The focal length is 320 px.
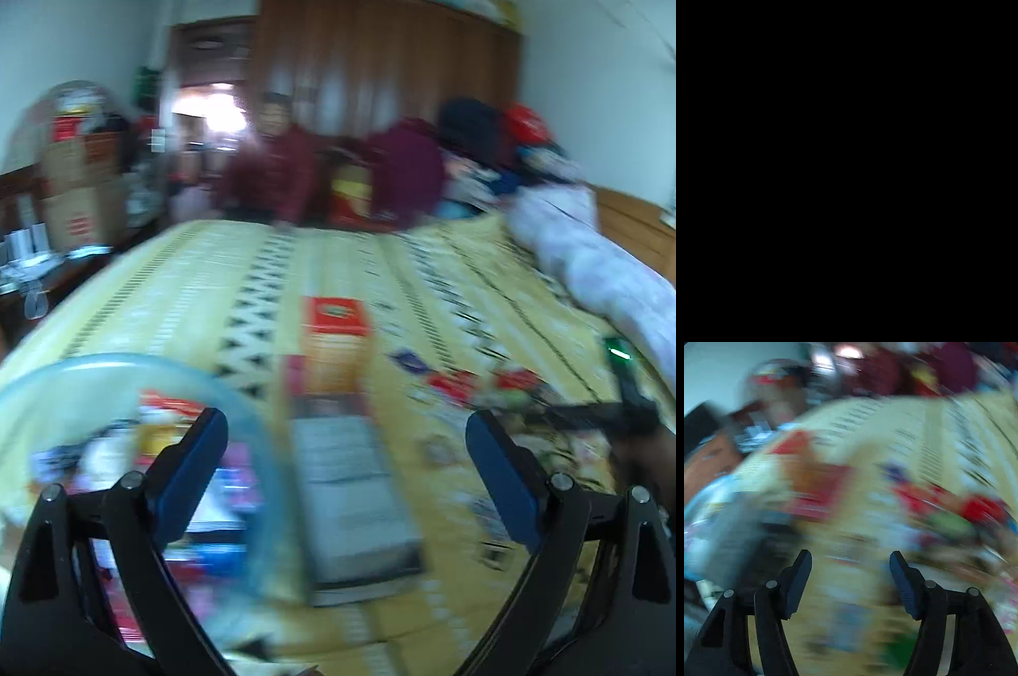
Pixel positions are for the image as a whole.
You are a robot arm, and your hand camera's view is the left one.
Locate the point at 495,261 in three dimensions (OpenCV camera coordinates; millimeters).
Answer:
(636, -307, 1158)

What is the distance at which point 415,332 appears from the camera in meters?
0.670

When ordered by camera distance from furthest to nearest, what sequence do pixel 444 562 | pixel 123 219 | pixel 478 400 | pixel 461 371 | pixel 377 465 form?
pixel 123 219 > pixel 461 371 > pixel 478 400 > pixel 444 562 > pixel 377 465

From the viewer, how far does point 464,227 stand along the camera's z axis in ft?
4.426

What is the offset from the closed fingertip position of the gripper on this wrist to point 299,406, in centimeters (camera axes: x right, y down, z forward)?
(-3.5, 2.7, 14.3)

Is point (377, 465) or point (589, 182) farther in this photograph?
point (589, 182)

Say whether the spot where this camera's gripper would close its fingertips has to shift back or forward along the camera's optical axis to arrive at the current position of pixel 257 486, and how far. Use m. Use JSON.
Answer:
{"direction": "forward", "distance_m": 0.083}

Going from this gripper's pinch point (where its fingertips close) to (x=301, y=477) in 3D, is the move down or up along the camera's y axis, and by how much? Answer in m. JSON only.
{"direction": "down", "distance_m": 0.065}

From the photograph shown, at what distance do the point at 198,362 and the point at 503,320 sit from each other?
727 millimetres

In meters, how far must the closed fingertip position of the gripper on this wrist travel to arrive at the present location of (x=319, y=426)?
0.127

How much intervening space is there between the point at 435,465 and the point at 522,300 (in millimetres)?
718

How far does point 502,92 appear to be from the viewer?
60.65 inches

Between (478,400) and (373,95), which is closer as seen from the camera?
(478,400)

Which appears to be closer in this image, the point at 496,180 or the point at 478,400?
the point at 478,400

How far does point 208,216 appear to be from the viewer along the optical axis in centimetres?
152.2

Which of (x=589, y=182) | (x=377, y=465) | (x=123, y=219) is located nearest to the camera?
(x=377, y=465)

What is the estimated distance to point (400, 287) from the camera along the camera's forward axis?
86.0cm

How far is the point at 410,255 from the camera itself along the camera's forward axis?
1.114 metres

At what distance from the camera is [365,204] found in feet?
5.337

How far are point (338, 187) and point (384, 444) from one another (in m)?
1.564

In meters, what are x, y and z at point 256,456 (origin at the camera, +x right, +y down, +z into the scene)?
(-0.064, 0.093, 0.233)

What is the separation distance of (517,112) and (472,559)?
2.140m

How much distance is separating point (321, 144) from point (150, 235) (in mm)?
1222

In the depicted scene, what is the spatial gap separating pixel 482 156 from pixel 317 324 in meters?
1.651

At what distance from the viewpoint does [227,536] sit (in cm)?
18.7

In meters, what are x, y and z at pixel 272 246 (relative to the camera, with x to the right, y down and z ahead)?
(-0.215, -0.299, 1.007)

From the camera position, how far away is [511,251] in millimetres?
1204
